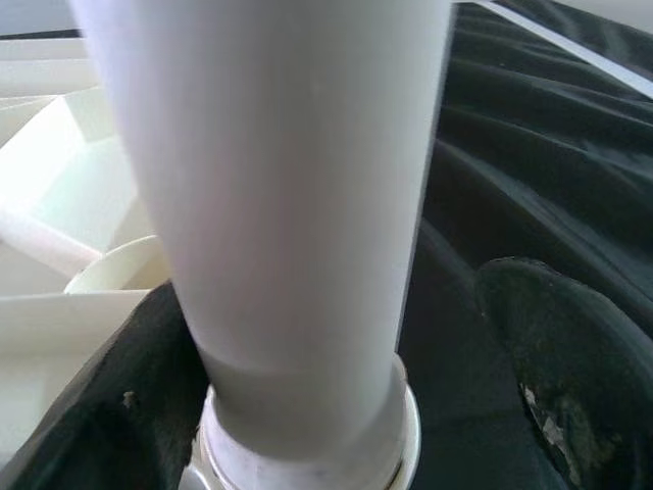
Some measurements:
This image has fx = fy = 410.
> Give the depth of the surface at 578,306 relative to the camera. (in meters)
0.067 m from the camera.
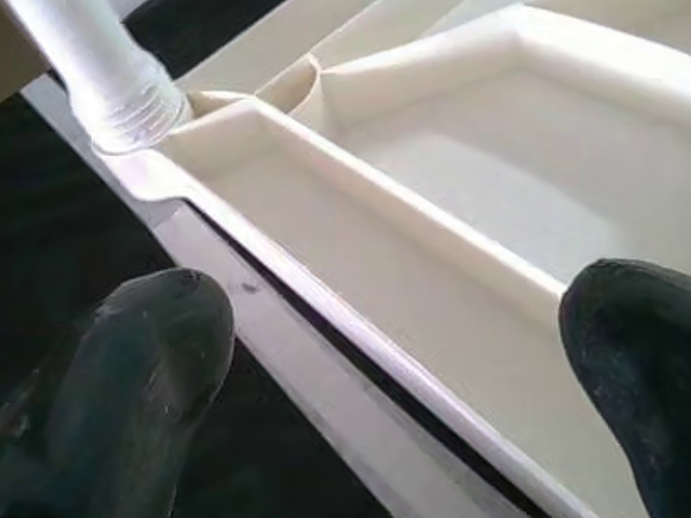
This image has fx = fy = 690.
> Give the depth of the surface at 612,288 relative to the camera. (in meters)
0.089 m from the camera.
